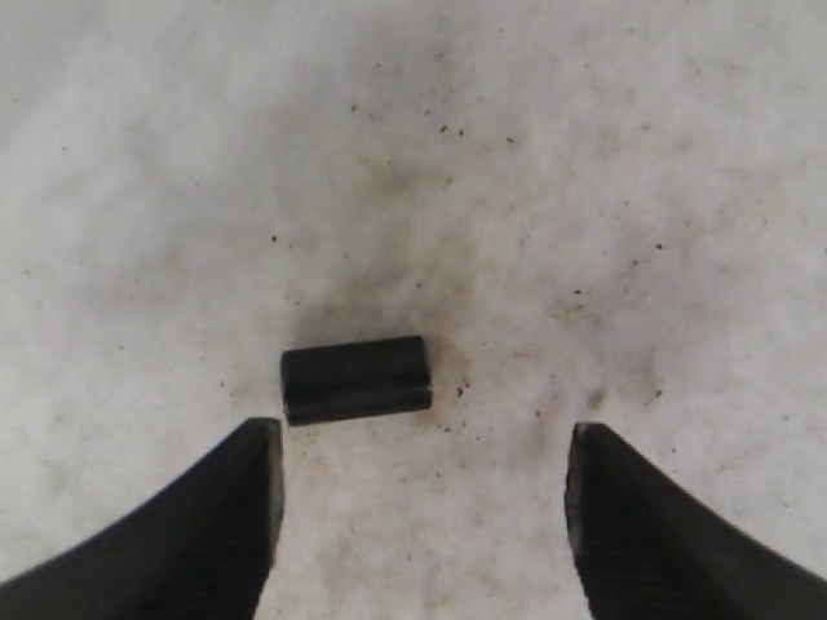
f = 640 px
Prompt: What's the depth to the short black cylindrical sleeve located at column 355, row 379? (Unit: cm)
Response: Roughly 14.4 centimetres from the viewpoint.

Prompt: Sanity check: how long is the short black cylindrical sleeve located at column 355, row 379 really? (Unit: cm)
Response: Estimated 3.4 centimetres.

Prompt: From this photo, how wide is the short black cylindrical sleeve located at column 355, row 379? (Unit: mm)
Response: I'd put it at 17 millimetres.

